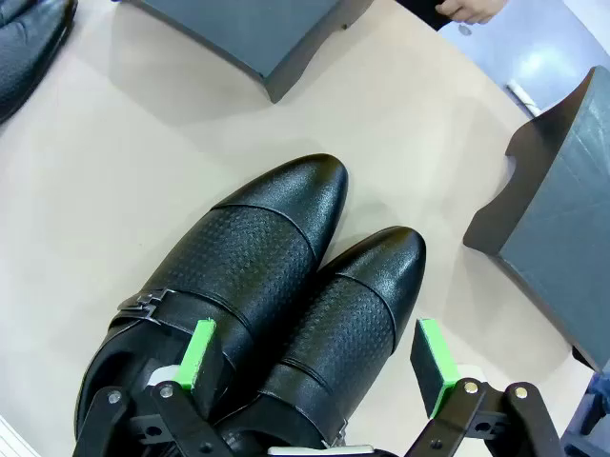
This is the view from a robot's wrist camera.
Pixel (x=215, y=253) closer than pixel (x=501, y=92)?

yes

Which is nearer in depth, pixel (x=259, y=323) or pixel (x=583, y=89)? Reply in plain English.

That's pixel (x=259, y=323).

Pixel (x=568, y=413) or pixel (x=10, y=302), which one's closer? Reply in plain English.

It looks like pixel (x=10, y=302) is nearer.

If I'm looking through this camera, how far away is pixel (x=171, y=246)? Reply in plain English.

Estimated at 0.252m.

